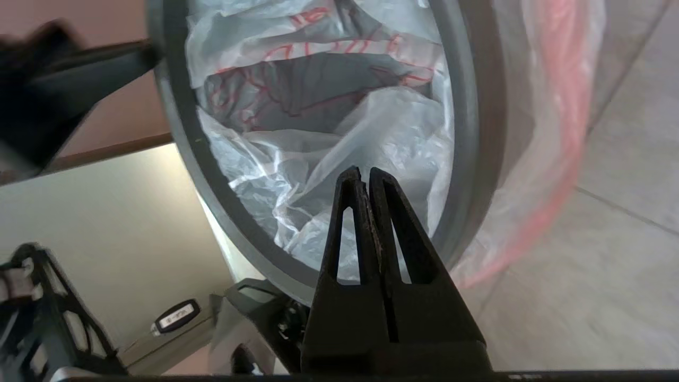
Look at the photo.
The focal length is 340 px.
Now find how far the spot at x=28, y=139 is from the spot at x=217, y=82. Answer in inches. 4.9 in
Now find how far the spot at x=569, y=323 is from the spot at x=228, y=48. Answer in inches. 18.4 in
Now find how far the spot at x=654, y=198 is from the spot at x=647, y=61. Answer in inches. 4.7 in
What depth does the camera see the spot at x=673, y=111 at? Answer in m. 0.271 m
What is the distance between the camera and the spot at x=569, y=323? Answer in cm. 39.7 cm
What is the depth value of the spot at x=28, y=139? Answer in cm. 21.0 cm
